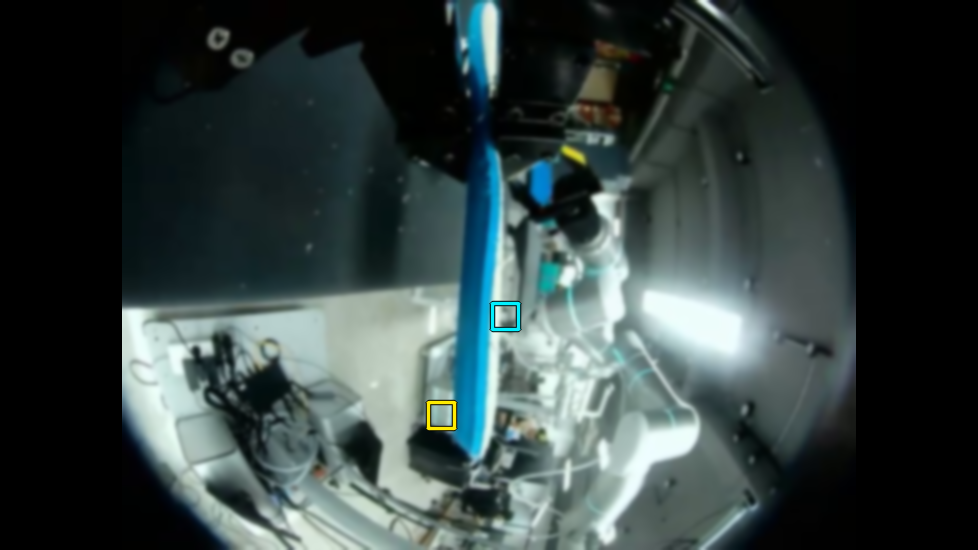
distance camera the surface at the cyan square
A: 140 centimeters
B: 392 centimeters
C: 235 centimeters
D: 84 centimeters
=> A
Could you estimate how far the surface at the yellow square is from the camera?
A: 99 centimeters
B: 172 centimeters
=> B
